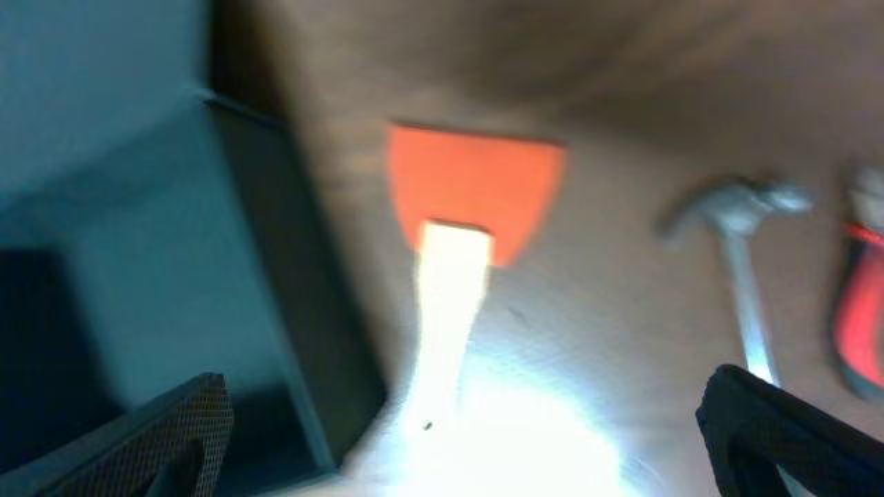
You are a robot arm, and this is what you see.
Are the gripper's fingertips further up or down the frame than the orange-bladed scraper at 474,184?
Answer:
down
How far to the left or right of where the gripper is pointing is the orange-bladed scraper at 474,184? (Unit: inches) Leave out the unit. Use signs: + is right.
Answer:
0.8
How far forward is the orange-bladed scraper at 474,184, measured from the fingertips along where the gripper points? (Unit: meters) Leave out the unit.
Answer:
0.177
